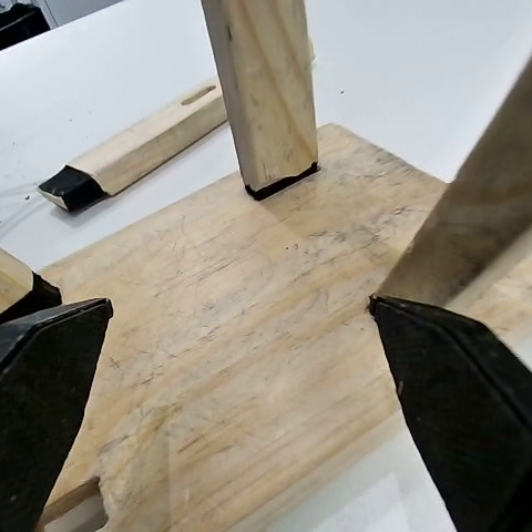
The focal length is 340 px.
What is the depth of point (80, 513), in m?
0.112
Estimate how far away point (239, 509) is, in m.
0.095
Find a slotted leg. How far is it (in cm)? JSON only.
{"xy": [142, 145], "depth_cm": 22.3}
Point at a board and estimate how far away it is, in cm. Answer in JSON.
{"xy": [258, 345], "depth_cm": 12.3}
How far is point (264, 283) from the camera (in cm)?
14.0
